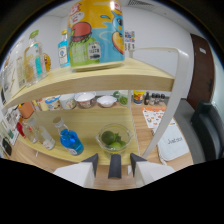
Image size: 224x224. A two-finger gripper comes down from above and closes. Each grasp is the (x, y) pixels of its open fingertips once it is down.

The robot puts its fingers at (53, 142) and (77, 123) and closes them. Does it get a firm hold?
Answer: Yes

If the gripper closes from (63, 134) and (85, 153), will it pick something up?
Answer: No

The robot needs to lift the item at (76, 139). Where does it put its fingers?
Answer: [[51, 143], [77, 122]]

